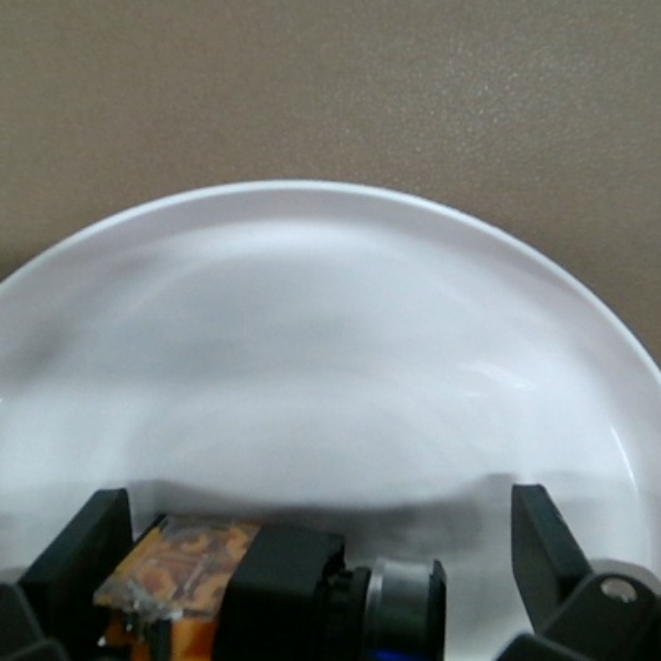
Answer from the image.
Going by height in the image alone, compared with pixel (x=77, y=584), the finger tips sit higher.
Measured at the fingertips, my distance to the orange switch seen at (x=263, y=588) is 47mm.
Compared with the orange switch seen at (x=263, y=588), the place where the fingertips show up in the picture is higher.
